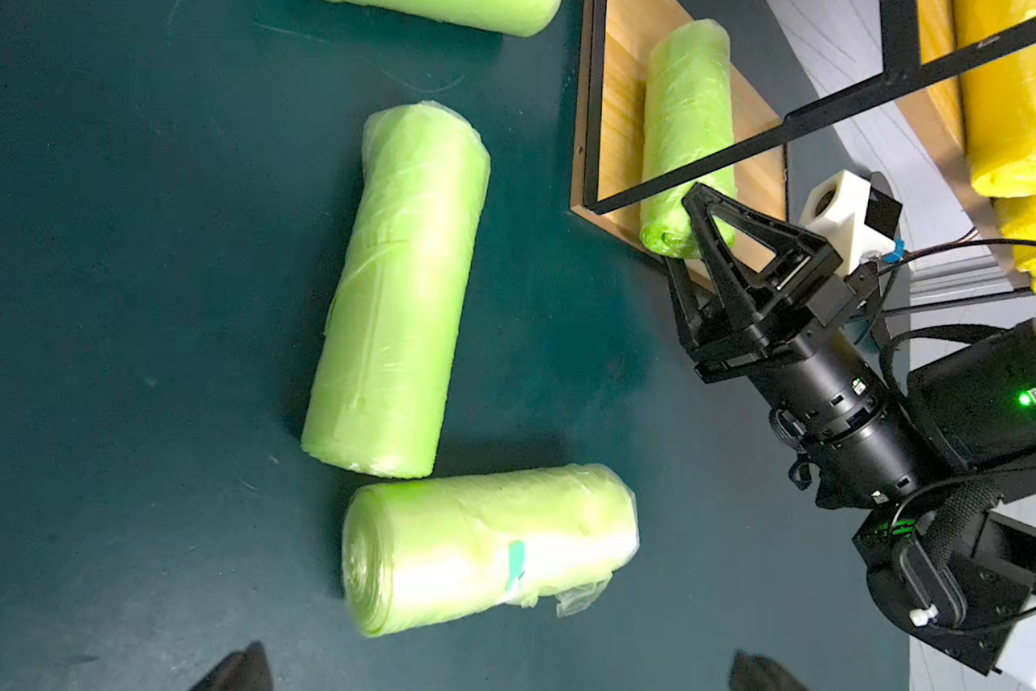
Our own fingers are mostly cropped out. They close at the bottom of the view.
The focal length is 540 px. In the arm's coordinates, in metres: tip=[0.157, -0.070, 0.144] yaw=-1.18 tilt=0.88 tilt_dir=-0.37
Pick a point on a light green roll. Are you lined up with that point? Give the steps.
Light green roll: pixel (458, 545)
Spot straight below the gripper: (263, 566)
Error right in the picture ≈ 0.057 m
Error up in the picture ≈ 0.007 m
Picture right, in the arm's axes = (cos(yaw), sin(yaw)) = (cos(-1.18), sin(-1.18)) = (0.381, -0.925)
Picture up, in the arm's axes = (-sin(yaw), cos(yaw)) = (0.925, 0.381)
Move = error right * picture right + error up * picture up = 0.057 * (0.381, -0.925) + 0.007 * (0.925, 0.381) = (0.028, -0.050) m
Target = tip + move = (0.157, -0.070) + (0.028, -0.050) = (0.185, -0.120) m
Length of the move = sqrt(0.028^2 + (-0.050)^2) = 0.057 m
Lined up (within 0.02 m)? 0.057 >= 0.02, so no
